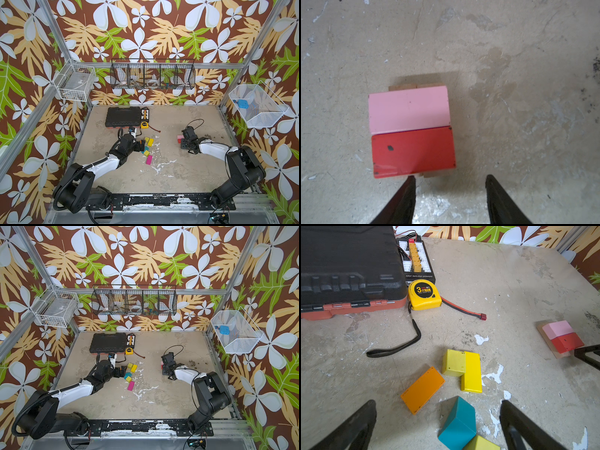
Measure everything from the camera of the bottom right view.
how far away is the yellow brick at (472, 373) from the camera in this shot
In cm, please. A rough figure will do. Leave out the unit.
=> 20
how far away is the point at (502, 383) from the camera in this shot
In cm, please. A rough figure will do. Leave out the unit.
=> 23
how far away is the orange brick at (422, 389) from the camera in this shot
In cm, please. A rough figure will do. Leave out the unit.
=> 17
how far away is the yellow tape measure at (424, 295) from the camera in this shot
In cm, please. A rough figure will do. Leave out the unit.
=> 23
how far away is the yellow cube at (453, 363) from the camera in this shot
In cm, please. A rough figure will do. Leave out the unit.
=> 18
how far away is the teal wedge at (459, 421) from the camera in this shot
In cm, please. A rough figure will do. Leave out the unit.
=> 15
